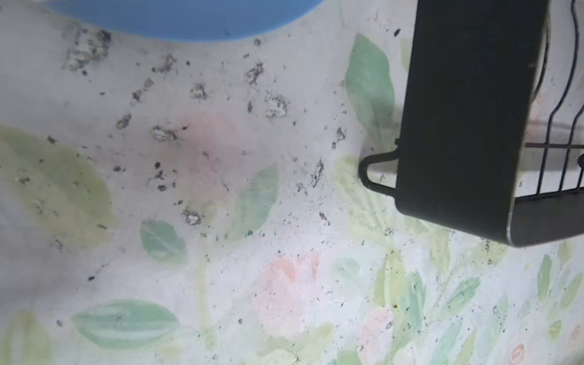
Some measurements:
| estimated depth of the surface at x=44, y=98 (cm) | 10.4 |
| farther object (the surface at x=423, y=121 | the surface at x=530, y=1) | surface at x=423, y=121 |
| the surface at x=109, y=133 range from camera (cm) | 11.5 |
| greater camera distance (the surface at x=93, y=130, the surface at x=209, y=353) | surface at x=209, y=353 |
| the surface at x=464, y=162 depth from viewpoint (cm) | 12.3 |
